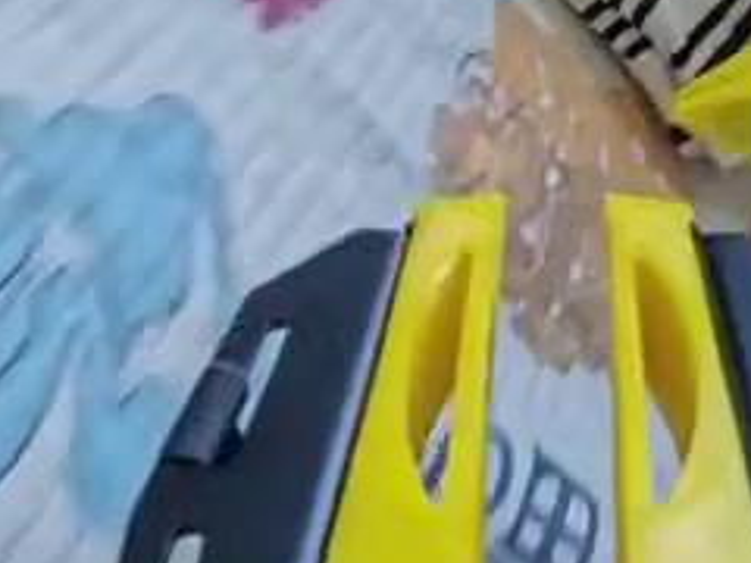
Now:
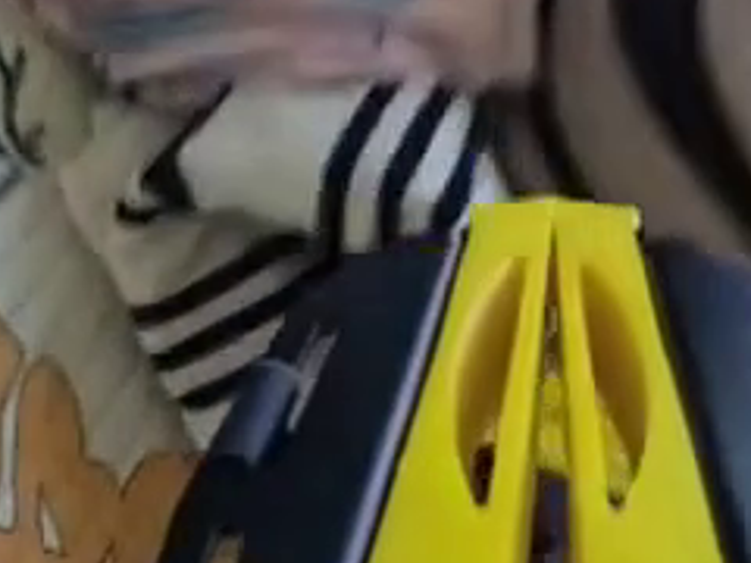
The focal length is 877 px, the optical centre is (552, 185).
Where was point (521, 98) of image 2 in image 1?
out of view
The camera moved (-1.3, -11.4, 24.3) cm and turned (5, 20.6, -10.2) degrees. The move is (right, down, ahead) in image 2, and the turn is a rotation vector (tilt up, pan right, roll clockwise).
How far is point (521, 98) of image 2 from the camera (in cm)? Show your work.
Same point in image 1: out of view, so can't triangulate
Depth: about 35.8 cm
